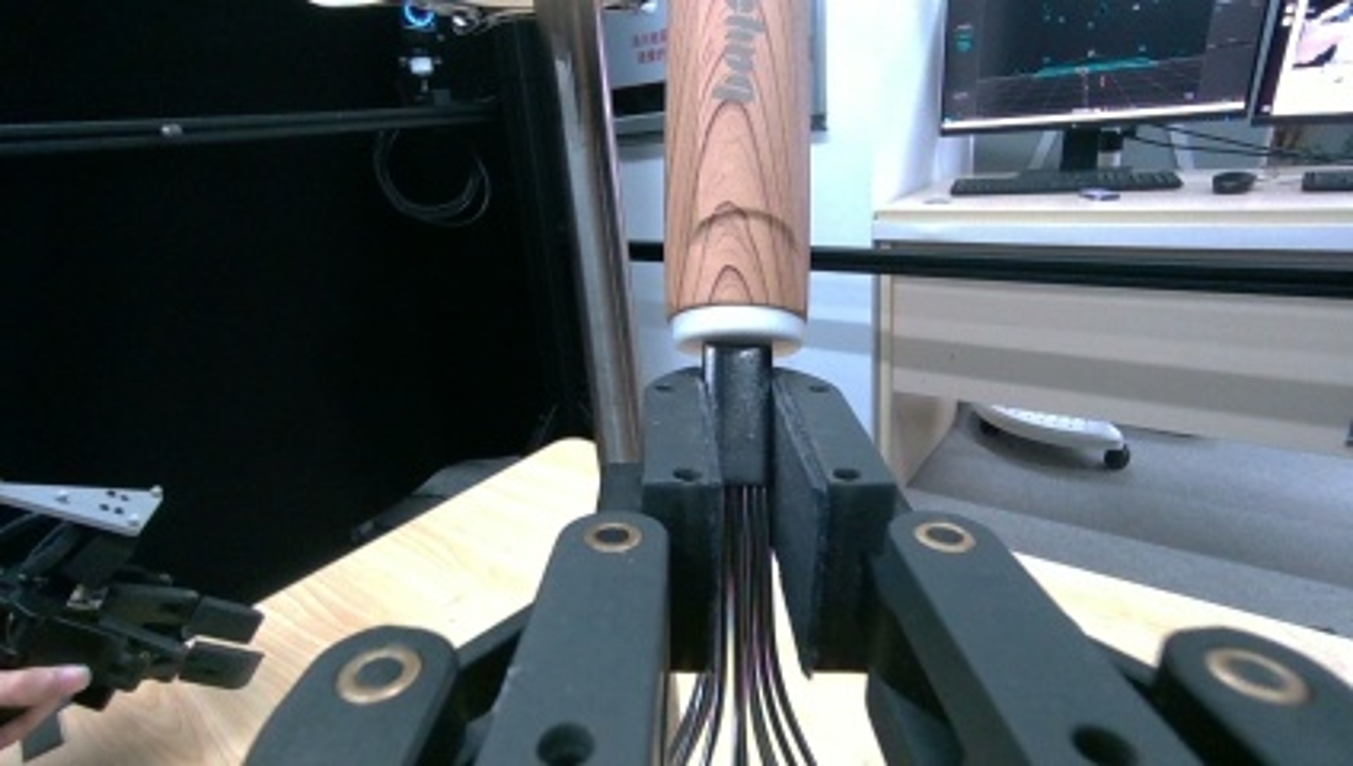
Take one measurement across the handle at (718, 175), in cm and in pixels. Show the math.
Actual size ~ 2.3 cm
Edges: (668, 175), (808, 175)
Apparent size = 808 - 668 = 140 px
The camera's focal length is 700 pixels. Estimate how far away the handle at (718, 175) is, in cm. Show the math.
Depth = focal length * actual size / apparent size = 700 * 2.3 / 140 = 11.5 cm
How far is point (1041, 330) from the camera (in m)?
1.37
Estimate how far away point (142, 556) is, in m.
1.30
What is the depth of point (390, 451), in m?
1.69
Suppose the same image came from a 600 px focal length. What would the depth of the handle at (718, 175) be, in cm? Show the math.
Depth = focal length * actual size / apparent size = 600 * 2.3 / 140 = 9.9 cm
